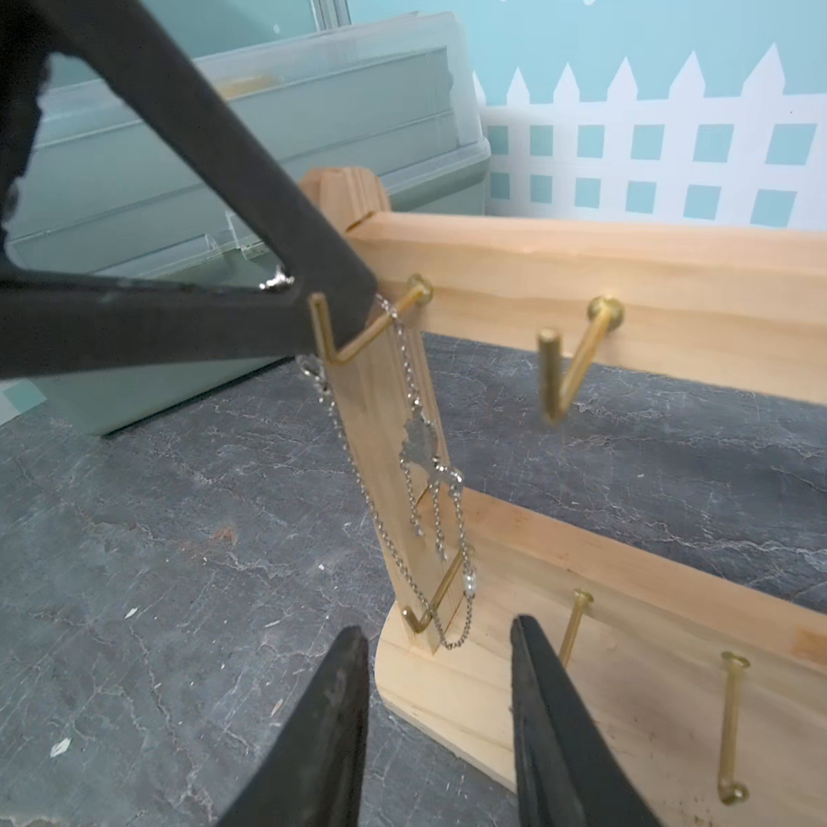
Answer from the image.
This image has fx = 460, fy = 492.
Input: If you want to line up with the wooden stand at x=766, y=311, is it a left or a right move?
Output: right
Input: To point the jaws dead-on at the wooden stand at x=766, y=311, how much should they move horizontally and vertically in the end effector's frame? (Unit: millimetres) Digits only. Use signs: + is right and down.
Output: (51, -67)
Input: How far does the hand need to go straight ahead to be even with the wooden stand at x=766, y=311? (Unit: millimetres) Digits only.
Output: 8
